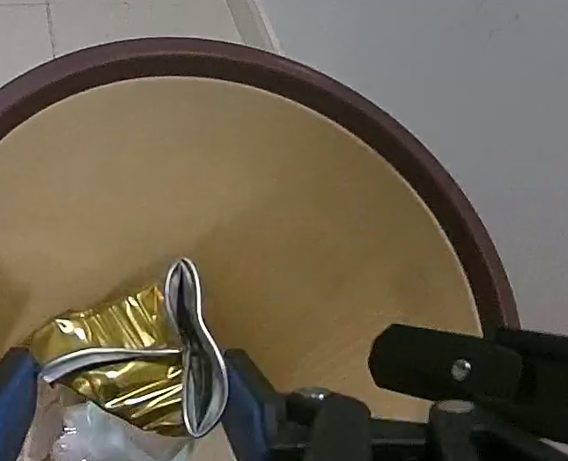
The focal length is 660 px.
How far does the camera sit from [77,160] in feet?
0.936

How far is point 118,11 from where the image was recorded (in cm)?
99.3

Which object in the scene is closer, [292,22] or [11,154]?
[11,154]

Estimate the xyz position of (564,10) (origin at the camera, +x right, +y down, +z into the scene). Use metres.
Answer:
(0.250, -0.181, 0.510)

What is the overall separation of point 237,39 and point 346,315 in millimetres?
781

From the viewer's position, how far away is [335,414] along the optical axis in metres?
0.099

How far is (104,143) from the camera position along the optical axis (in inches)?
11.42

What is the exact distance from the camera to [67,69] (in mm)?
249

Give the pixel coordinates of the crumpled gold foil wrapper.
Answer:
(121, 354)

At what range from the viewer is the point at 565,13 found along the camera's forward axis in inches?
20.01

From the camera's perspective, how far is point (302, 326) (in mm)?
403

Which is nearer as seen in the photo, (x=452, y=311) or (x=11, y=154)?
(x=11, y=154)

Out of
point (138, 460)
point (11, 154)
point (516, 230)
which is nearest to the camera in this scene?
point (11, 154)

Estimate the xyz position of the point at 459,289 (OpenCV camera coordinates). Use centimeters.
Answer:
(8.3, 2.7, 30.2)

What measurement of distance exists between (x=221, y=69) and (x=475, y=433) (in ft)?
0.761

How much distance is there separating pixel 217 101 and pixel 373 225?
10.2cm

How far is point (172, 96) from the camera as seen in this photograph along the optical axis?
29.2cm

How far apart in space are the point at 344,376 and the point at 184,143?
16.2 centimetres
